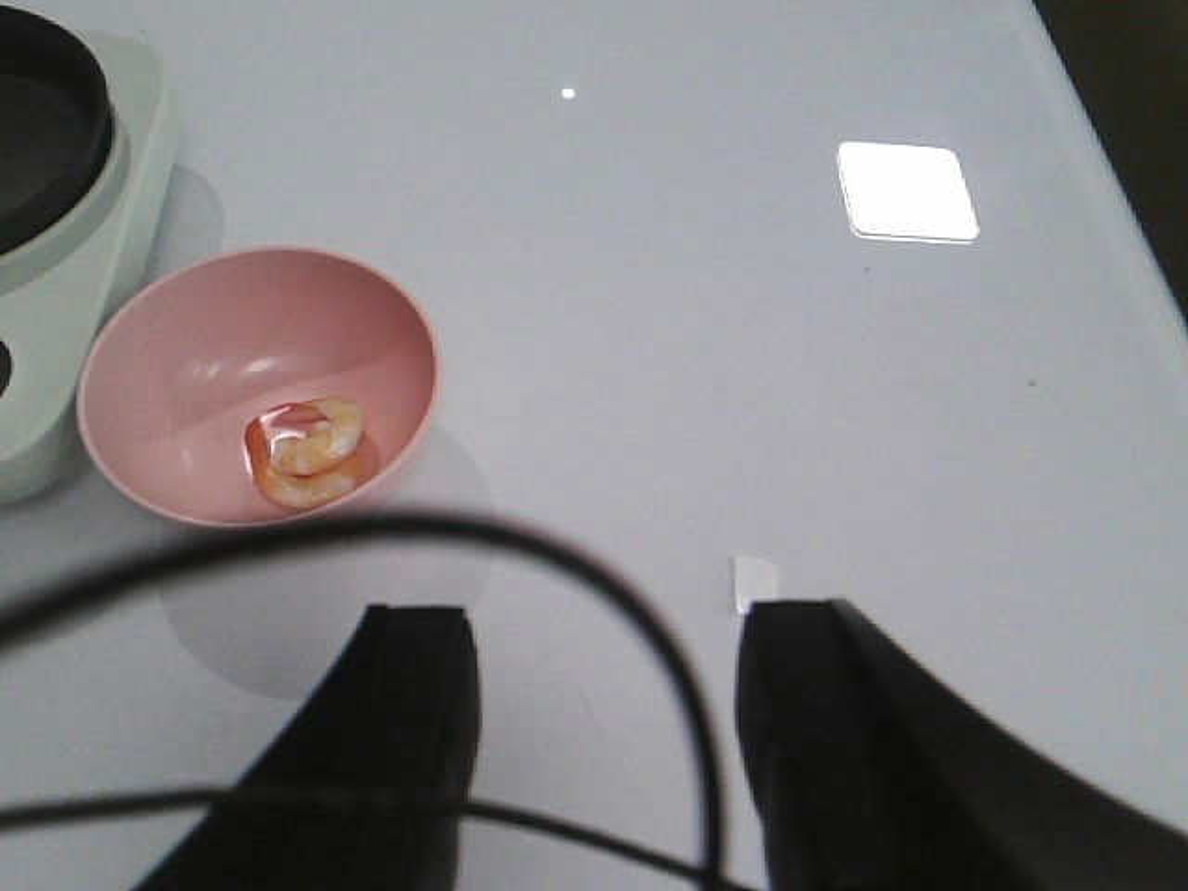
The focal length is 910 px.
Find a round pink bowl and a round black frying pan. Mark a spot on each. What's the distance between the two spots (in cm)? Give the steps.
Round pink bowl: pixel (245, 333), depth ≈ 40.4 cm
Round black frying pan: pixel (56, 110), depth ≈ 42.7 cm
Offset in the image plane ≈ 14.2 cm
Depth offset = 42.7 - 40.4 = 2.3 cm
Distance = √(offset in the image plane² + depth offset²) = √(14.2² + 2.3²) = 14.4 cm
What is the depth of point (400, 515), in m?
0.40
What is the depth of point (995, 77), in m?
0.61
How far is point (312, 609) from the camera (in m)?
0.37
